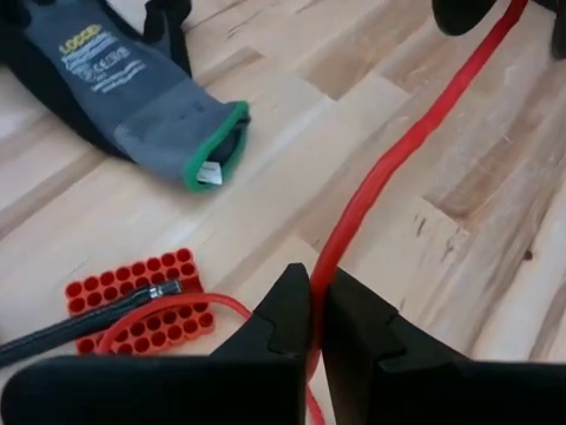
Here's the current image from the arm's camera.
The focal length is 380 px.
| the red bit holder seen at 125,275 distance to camera | 202 mm. |
| the point at 120,103 distance from viewpoint | 246 mm. |
| spatial distance the point at 466,291 to the red bit holder seen at 125,275 | 202 mm. |
| the glove seen at 129,97 camera range | 252 mm. |
| Euclidean the glove seen at 129,97–the point at 142,21 | 102 mm. |
| depth of the point at 243,248 | 229 mm. |
| the point at 466,291 observed depth | 239 mm. |
